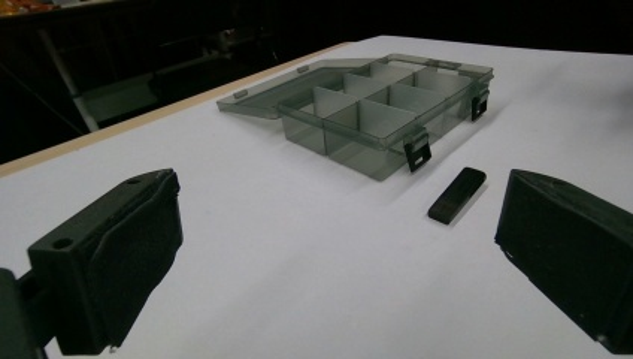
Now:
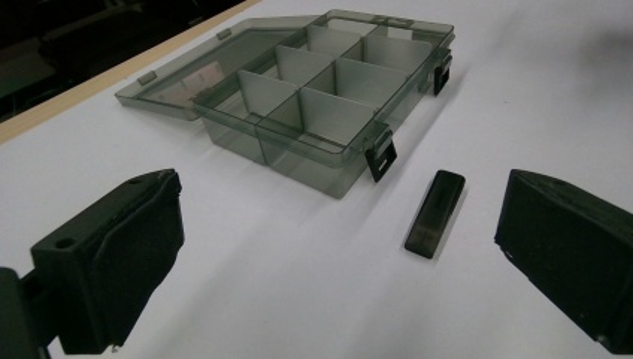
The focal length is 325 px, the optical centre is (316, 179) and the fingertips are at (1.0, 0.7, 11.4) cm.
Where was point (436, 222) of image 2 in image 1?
[456, 198]
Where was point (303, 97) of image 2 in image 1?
[361, 107]
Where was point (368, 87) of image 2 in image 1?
[414, 106]
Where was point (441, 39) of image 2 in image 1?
[480, 76]
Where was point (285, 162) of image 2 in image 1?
[343, 153]
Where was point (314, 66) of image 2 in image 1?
[372, 88]
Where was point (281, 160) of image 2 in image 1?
[340, 152]
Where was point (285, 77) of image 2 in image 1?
[349, 93]
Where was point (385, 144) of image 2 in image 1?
[422, 142]
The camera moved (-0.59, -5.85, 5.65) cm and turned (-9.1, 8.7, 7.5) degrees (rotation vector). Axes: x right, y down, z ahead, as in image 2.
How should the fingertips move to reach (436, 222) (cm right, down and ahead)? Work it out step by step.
Match in image 1: (456, 198)
Lens distortion: small
With the camera's turn undone = (456, 198) rotated by (9.1, -8.7, -7.5) degrees = (399, 132)
Shift in y = 132 - 222 = -90 px
Pixels from centre = 132 - 179 = -47 px
Depth = (focal length * move down - pixels from centre * move ahead) / shift = (325 * (-5.85) - (-47) * 5.65) / (-90) = (-1901.25 - (-265.55)) / (-90) = -1635.7 / (-90) = 18.2 cm
Right of the camera = (x - centre x) * depth / focal length = (436 - 316) * 18.2 / 325 = 6.7 cm
Down from the camera = (y - centre y) * depth / focal length = (222 - 179) * 18.2 / 325 = 2.4 cm
From the fingertips = (right, down, depth) - fingertips = (6.7, 2.4, 18.2) - (1.0, 0.7, 11.4) = (5.7, 1.7, 6.8) cm
Between the fingers? no
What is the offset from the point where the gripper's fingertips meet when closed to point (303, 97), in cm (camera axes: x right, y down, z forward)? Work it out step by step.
Match in image 1: (361, 107)
Lens distortion: small
With the camera's turn undone = (361, 107) rotated by (9.1, -8.7, -7.5) degrees = (299, 49)
Shift in y = 49 - 97 = -48 px
Pixels from centre = 49 - 179 = -130 px
Depth = (focal length * move down - pixels from centre * move ahead) / shift = (325 * (-5.85) - (-130) * 5.65) / (-48) = (-1901.25 - (-734.5)) / (-48) = -1166.75 / (-48) = 24.3 cm
Right of the camera = (x - centre x) * depth / focal length = (303 - 316) * 24.3 / 325 = -1.0 cm
Down from the camera = (y - centre y) * depth / focal length = (97 - 179) * 24.3 / 325 = -6.1 cm
From the fingertips = (right, down, depth) - fingertips = (-1.0, -6.1, 24.3) - (1.0, 0.7, 11.4) = (-2.0, -6.8, 12.9) cm
Between the fingers? no
